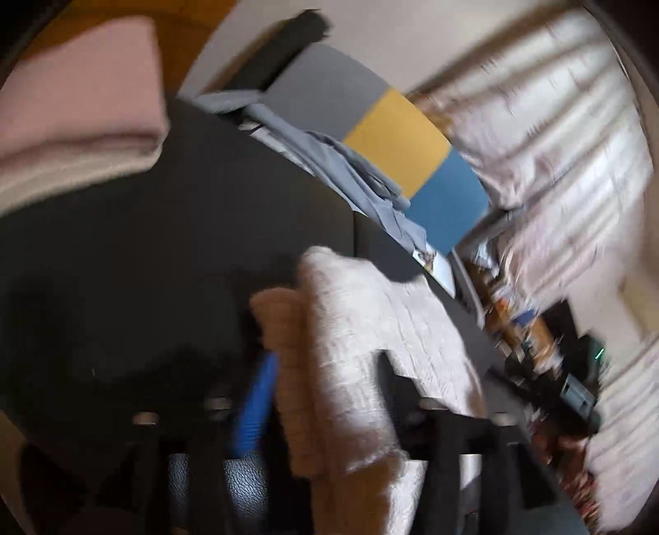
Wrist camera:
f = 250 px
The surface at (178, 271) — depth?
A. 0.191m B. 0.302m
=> A.
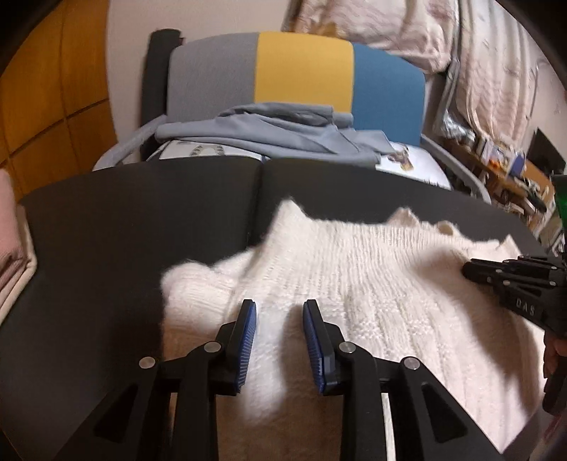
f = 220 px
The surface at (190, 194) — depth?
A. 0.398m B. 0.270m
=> B.
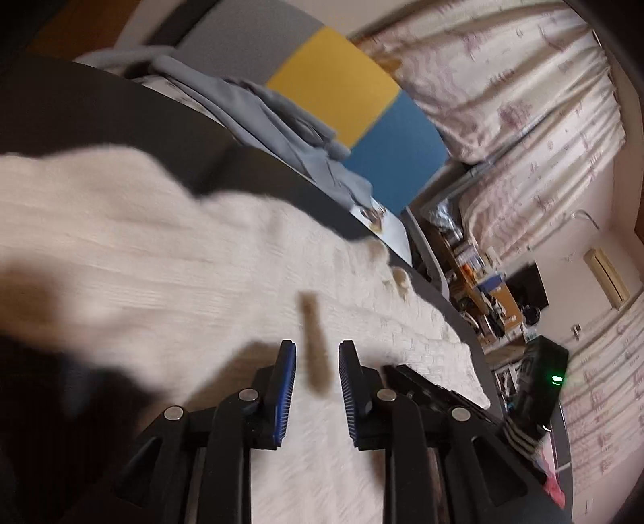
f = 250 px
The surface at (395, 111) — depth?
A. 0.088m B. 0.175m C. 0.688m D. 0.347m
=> C.
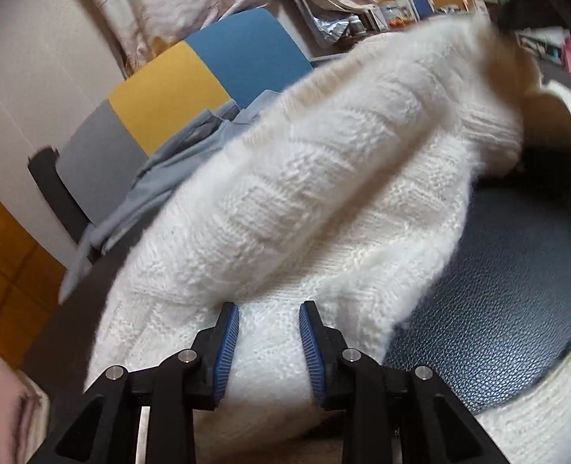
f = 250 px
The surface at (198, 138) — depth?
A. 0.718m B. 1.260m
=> A.
